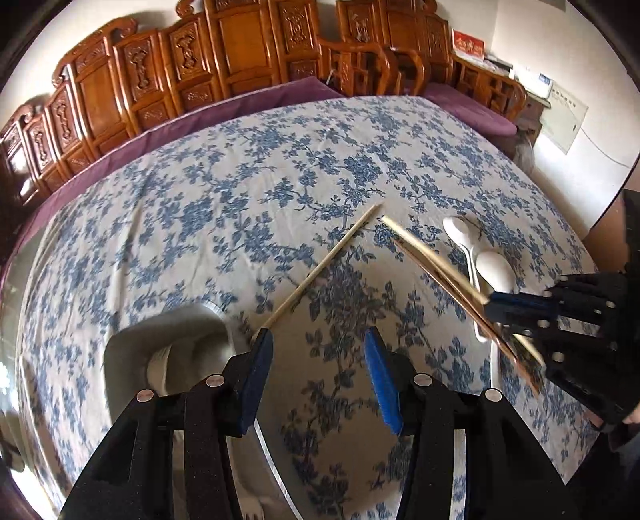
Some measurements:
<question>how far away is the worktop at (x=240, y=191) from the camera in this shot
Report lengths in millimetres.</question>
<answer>Around 296 mm</answer>
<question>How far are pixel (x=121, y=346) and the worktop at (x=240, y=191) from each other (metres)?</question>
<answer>Around 0.231 m</answer>
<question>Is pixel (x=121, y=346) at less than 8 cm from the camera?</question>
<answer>Nope</answer>
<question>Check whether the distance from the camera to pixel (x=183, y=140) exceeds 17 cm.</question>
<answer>Yep</answer>
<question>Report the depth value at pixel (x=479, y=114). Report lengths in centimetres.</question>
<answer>Around 69.5 cm</answer>
